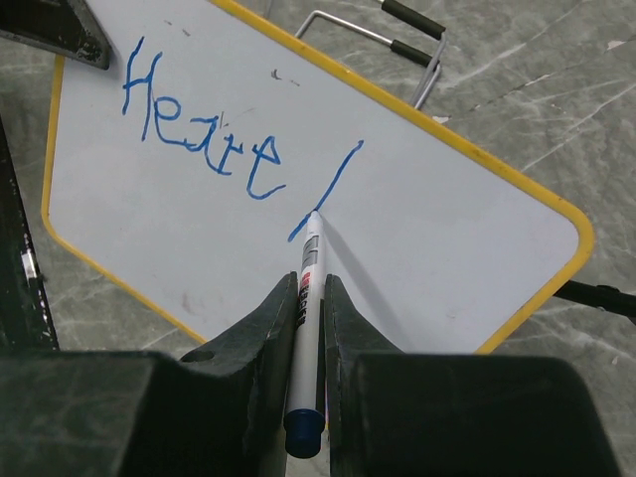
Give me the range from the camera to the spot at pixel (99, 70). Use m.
0.226
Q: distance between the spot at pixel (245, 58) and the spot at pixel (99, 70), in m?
0.096
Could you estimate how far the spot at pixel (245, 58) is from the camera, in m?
0.198
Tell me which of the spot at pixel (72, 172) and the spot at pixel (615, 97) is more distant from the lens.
spot at pixel (615, 97)
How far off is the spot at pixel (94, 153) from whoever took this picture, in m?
0.251
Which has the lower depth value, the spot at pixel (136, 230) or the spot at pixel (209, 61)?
spot at pixel (209, 61)
